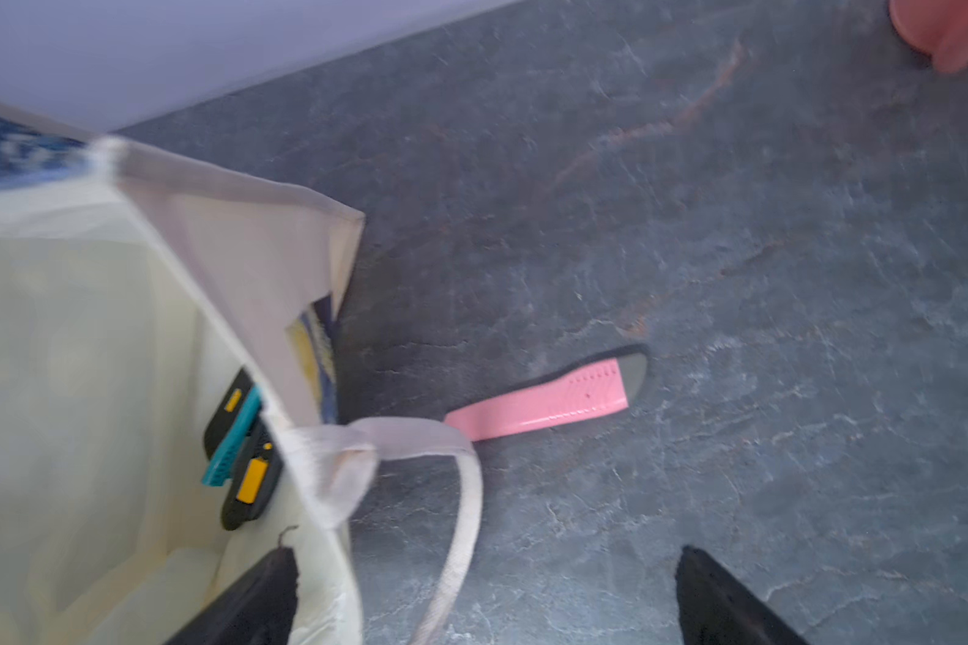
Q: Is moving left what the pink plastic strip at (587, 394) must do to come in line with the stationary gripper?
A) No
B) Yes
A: B
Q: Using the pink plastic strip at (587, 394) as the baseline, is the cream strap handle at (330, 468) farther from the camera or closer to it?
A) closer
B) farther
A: A
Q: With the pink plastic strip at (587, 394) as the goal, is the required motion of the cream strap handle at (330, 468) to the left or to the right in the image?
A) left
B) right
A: B
